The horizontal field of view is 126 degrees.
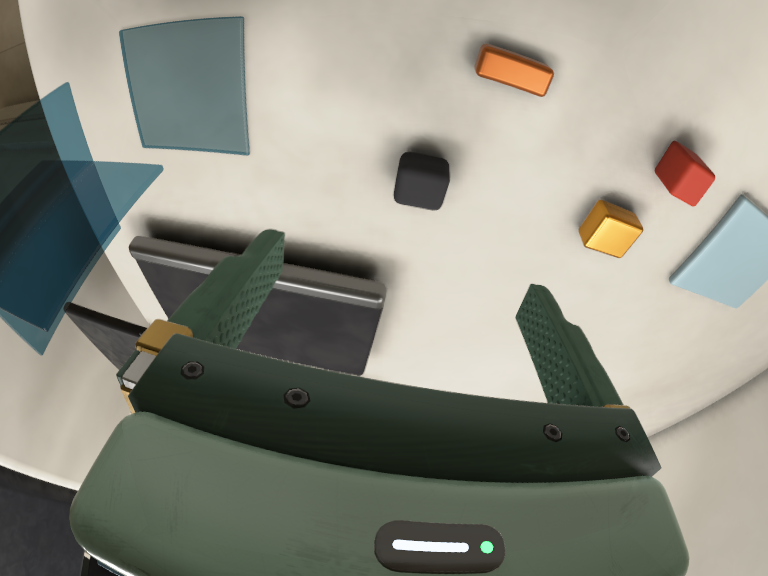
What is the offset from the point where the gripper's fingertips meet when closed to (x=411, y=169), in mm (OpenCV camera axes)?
(4, -55, 18)

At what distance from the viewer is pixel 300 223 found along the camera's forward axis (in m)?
0.235

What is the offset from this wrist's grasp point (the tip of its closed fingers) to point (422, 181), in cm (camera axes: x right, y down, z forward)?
(0.9, -4.9, 2.1)

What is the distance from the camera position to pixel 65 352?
580mm

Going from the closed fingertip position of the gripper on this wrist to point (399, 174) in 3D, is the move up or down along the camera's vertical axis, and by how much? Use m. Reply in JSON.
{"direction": "up", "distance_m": 0.053}

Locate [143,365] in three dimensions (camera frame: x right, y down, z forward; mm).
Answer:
(-55, 18, 66)

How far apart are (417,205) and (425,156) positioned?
27 millimetres

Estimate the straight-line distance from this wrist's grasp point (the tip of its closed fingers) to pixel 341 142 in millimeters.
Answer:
89

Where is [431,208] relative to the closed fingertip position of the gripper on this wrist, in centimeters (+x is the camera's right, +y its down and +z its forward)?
(1.6, -3.8, 3.4)

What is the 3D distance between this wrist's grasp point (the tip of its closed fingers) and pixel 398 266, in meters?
0.106

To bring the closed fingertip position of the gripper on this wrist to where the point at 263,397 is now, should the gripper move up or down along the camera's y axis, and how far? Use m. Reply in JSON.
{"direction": "down", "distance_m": 0.024}

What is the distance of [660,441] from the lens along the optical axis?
0.552 metres

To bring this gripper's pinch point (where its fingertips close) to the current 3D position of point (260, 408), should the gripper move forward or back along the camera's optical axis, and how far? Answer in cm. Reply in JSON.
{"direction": "back", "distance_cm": 9.8}

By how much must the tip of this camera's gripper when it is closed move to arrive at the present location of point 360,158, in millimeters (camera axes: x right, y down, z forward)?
(-24, -69, 38)

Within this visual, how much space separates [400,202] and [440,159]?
0.106 feet

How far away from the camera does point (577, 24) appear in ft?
0.366

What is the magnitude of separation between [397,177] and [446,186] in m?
0.026

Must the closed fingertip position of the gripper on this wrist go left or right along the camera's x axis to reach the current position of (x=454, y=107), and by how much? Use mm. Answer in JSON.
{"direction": "right", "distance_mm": 25}

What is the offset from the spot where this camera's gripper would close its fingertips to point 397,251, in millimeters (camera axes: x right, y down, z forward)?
(-1, -21, 94)

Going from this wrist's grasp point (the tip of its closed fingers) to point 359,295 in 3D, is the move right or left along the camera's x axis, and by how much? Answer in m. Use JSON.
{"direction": "left", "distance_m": 0.028}
